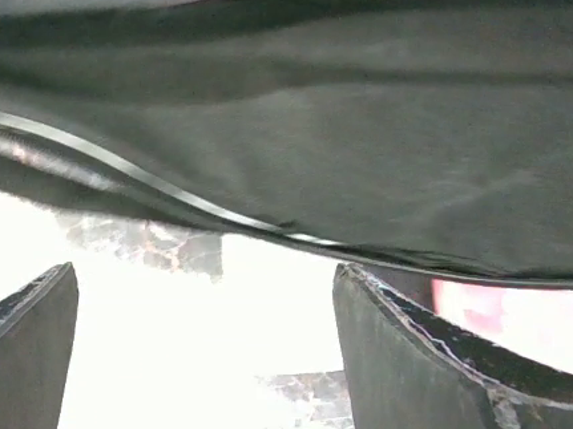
For this image, determine the depth of pixel (350, 187). Answer in m.

approx. 0.220 m

For this image, determine the depth of pixel (128, 59). Answer in m.

approx. 0.212 m

For this image, determine the depth of pixel (253, 419). Answer in m.

approx. 0.301 m

For this image, determine the depth of pixel (322, 260). Answer in m.

approx. 0.316 m

For this image, determine the depth of pixel (97, 423). Answer in m.

approx. 0.297 m

